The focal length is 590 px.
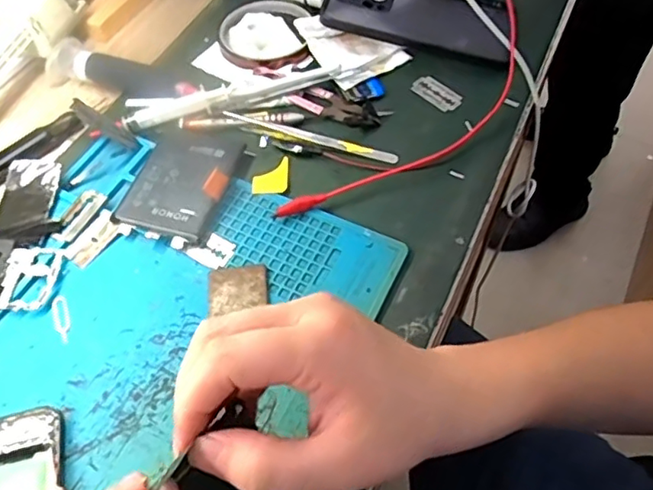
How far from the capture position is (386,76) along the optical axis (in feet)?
1.558

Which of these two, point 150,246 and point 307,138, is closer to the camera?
point 150,246

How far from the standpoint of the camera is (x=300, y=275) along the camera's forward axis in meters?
0.382

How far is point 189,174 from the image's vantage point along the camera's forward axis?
1.372ft

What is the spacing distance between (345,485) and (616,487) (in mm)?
377

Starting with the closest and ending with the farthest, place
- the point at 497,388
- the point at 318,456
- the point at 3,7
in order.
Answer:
1. the point at 318,456
2. the point at 497,388
3. the point at 3,7

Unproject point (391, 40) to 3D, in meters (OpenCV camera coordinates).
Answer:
(0.054, -0.169, 0.480)

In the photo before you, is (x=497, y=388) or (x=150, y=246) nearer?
(x=497, y=388)

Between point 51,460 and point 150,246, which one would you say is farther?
point 150,246

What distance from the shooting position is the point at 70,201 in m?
0.416

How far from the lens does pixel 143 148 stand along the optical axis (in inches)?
17.32

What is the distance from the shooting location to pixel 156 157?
42.8 centimetres

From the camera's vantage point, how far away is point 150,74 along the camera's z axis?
474 mm

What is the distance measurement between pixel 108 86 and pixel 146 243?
16.5cm

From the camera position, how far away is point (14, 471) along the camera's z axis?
0.320 metres

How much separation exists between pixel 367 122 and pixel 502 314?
31.09 inches

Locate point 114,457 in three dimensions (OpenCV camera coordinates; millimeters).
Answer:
(-113, 113, 326)

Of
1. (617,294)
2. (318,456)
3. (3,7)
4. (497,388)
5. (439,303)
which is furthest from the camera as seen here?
(617,294)

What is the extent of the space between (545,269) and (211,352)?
3.537 ft

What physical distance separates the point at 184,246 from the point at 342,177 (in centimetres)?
12.1

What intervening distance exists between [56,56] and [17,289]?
0.210m

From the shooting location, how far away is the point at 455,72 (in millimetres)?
474

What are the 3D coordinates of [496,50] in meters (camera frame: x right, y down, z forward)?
(0.137, -0.156, 0.463)
